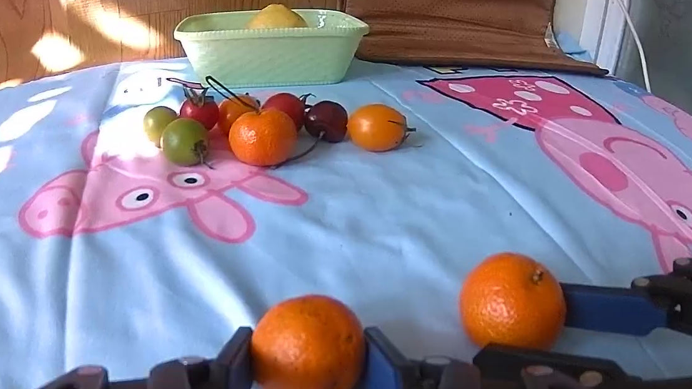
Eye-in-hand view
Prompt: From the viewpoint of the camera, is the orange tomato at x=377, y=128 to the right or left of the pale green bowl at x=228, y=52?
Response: right

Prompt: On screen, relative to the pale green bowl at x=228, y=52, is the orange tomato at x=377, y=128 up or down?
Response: down

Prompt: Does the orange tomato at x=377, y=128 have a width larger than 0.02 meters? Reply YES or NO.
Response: YES

